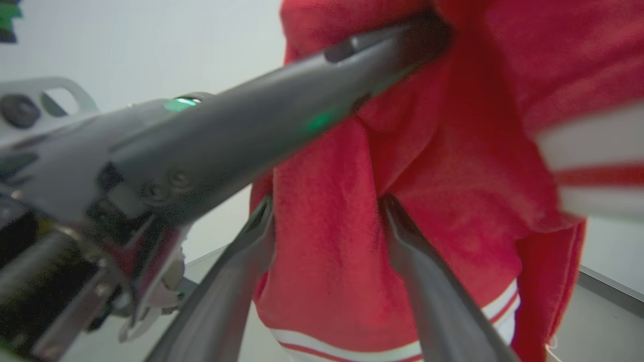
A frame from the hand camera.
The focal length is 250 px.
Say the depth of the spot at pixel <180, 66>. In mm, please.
566
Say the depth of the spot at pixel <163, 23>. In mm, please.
521
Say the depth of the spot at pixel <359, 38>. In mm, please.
65
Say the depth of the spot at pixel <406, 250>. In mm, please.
79
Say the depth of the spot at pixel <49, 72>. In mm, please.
443
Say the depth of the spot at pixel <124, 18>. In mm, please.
480
